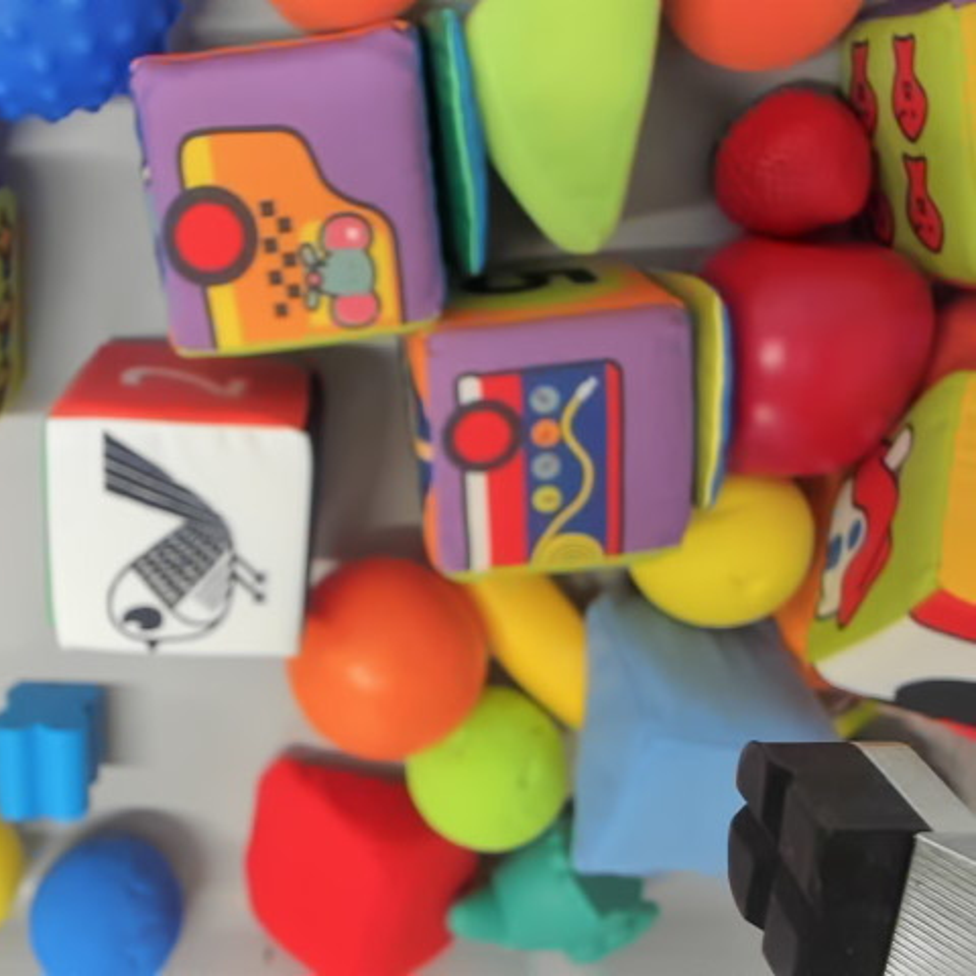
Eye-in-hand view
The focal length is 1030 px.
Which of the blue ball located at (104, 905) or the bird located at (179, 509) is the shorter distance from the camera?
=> The bird
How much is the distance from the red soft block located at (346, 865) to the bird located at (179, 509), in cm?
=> About 17.0 cm
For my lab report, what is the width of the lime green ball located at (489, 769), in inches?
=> About 2.4 in
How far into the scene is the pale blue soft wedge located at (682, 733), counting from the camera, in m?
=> About 0.321 m
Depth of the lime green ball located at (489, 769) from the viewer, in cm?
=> About 37.3 cm
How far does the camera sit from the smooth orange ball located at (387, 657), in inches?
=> About 13.5 in
